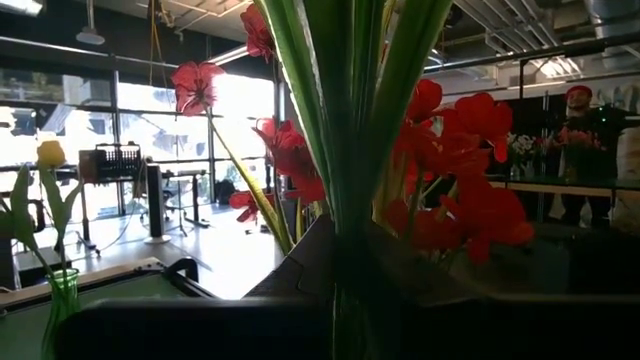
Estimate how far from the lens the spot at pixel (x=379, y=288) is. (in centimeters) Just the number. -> 7.5
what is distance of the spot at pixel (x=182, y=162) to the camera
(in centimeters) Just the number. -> 440.7
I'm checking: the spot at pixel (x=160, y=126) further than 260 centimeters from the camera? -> Yes.
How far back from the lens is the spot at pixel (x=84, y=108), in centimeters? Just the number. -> 374.7
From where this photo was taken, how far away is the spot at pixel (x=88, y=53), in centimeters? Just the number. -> 377.6
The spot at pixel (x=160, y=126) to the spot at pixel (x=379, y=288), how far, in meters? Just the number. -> 4.708
